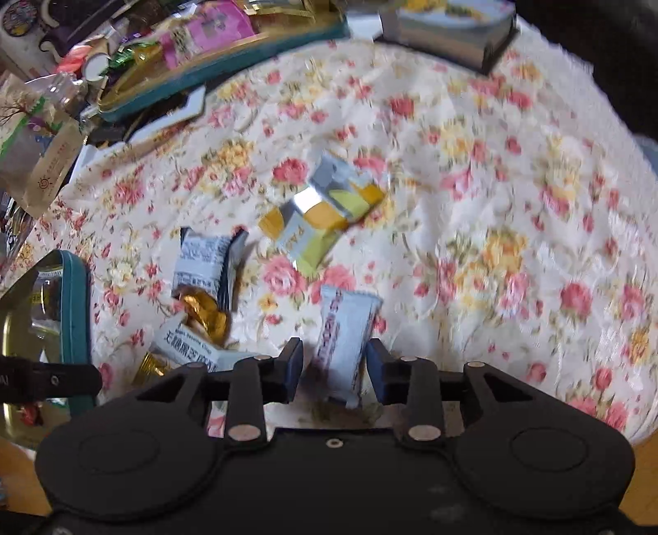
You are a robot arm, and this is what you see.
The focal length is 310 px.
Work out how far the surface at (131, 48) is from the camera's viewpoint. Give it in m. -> The surface at (131, 48) sits about 0.237 m away.
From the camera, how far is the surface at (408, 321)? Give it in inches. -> 6.5 in from the camera.
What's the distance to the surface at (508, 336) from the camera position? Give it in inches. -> It's roughly 6.1 in from the lens.
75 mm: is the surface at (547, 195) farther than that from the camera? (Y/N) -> Y
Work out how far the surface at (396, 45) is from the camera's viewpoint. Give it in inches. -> Looks like 9.9 in.
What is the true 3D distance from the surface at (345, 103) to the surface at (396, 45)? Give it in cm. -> Estimated: 11.2 cm.
